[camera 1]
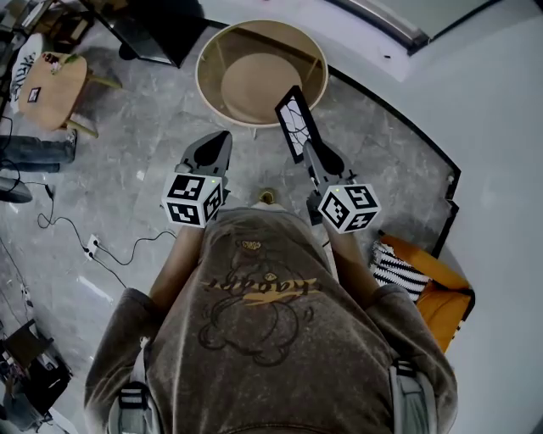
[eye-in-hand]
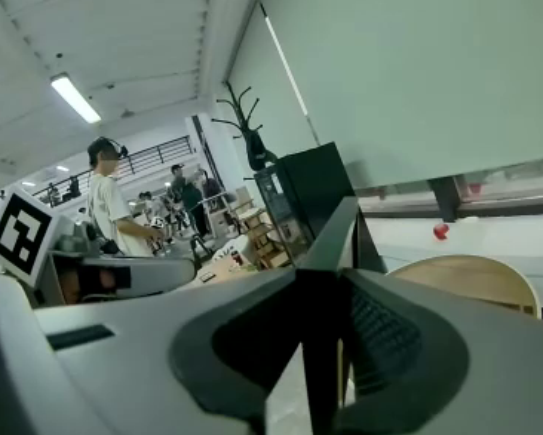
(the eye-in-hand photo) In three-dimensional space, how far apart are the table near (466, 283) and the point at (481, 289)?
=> 7 centimetres
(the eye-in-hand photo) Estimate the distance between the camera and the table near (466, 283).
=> 68 centimetres
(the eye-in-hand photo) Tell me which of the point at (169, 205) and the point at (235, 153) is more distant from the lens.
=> The point at (169, 205)
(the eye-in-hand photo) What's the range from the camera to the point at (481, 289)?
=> 63 centimetres
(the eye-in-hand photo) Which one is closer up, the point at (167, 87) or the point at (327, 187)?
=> The point at (327, 187)
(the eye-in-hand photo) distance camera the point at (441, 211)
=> 101 centimetres
